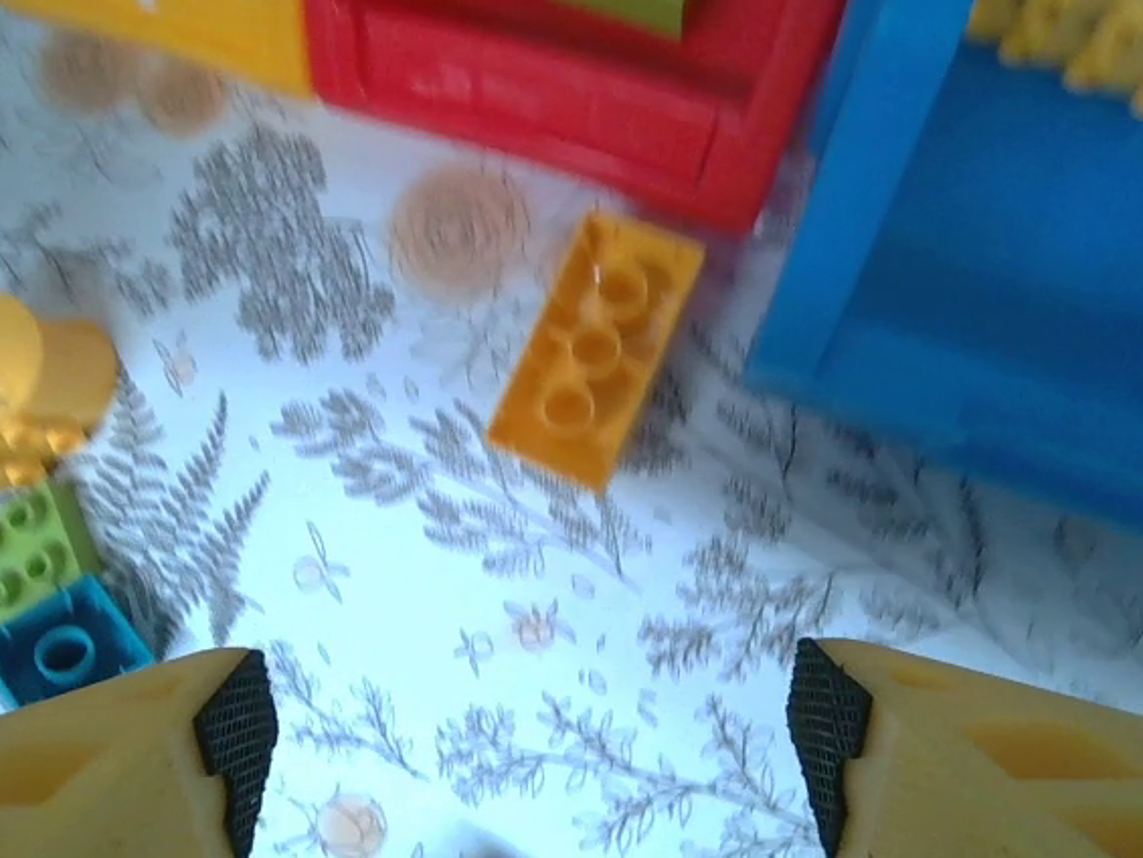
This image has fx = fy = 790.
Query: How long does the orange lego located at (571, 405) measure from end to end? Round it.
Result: ~0.06 metres
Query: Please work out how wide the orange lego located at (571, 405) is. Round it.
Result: ~0.03 metres
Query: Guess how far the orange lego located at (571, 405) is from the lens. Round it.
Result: ~0.19 metres
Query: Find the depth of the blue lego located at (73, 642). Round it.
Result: ~0.21 metres
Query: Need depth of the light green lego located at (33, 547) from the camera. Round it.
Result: ~0.22 metres
